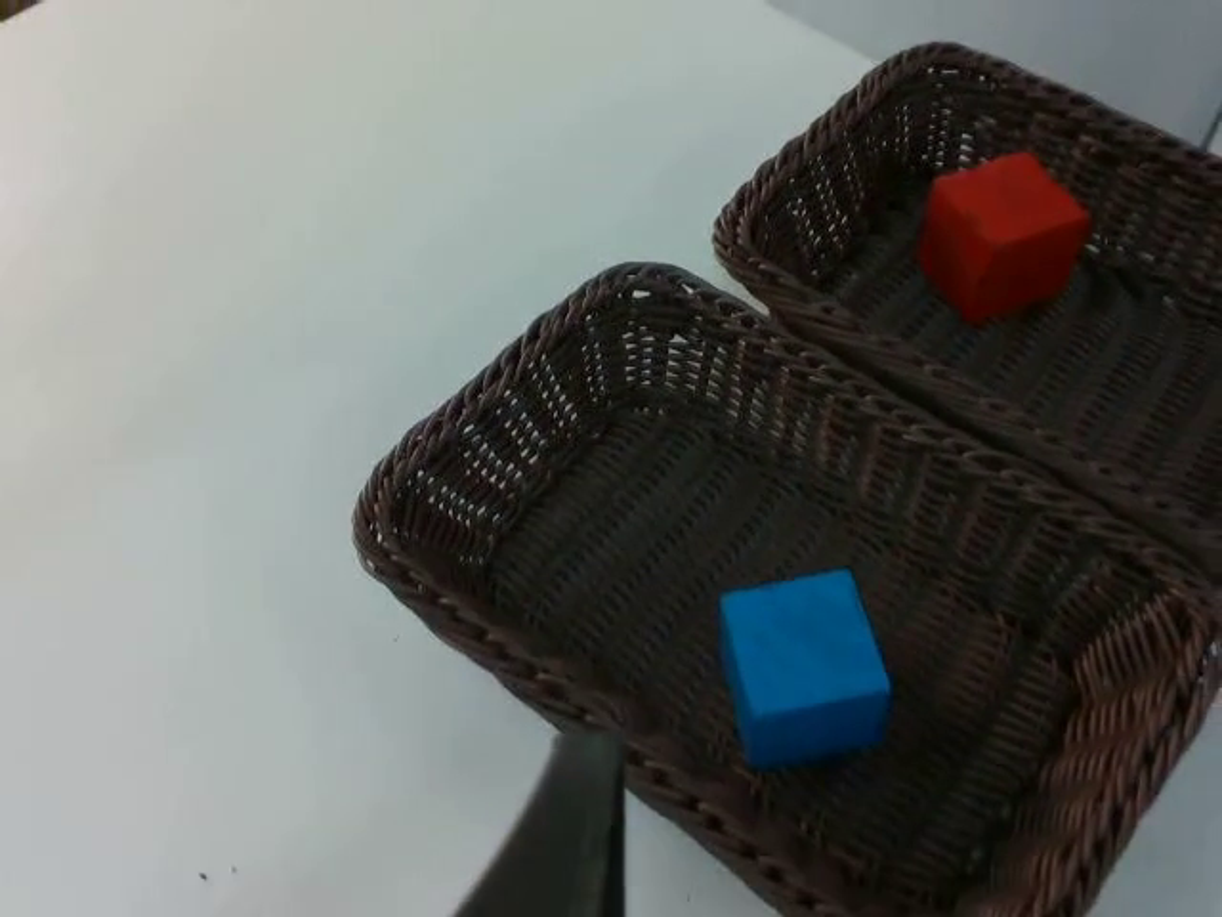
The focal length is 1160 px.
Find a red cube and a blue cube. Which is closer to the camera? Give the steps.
Red cube: pixel (1003, 239), depth ≈ 50.6 cm
Blue cube: pixel (808, 679), depth ≈ 40.5 cm
Depths: 40.5 < 50.6
Answer: blue cube
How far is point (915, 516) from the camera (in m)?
0.480
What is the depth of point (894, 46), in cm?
66.5
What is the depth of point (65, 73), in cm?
70.1
